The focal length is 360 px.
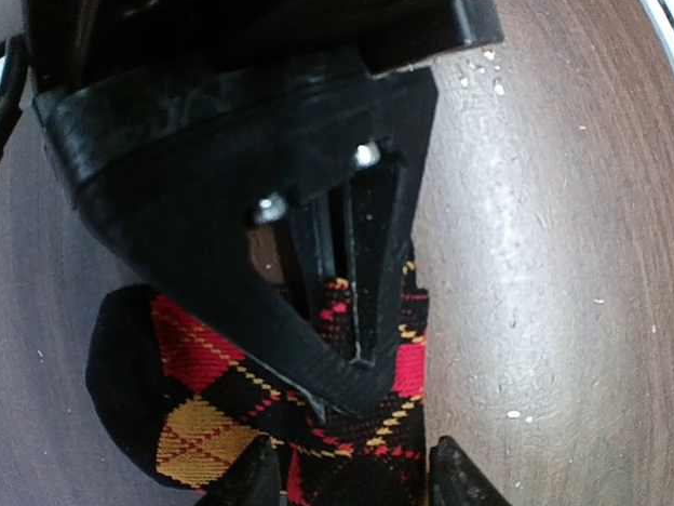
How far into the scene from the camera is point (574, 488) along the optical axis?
0.105 metres

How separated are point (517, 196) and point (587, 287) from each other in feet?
0.138

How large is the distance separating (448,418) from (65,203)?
0.567ft

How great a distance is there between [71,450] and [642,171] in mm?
277

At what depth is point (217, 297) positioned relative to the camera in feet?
0.146

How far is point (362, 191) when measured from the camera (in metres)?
0.074

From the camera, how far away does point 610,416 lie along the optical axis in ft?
0.345

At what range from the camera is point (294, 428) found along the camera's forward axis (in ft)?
0.339

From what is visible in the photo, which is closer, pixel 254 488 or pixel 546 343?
pixel 254 488

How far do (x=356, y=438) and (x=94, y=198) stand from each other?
79mm

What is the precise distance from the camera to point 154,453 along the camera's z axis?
0.327 feet

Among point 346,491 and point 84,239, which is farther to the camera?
point 84,239

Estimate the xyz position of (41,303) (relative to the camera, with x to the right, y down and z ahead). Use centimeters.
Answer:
(-13.2, 2.1, 12.5)

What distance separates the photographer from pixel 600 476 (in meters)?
0.104

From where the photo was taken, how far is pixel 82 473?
12.2cm

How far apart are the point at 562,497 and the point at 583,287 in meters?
0.088

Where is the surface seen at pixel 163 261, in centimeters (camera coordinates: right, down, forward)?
(-1.9, 0.1, 3.7)

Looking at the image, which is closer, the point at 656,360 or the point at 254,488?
the point at 254,488

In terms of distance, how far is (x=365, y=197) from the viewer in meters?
0.074

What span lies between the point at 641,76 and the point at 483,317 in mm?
131

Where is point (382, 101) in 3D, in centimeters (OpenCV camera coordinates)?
(0.7, -2.5, 5.5)
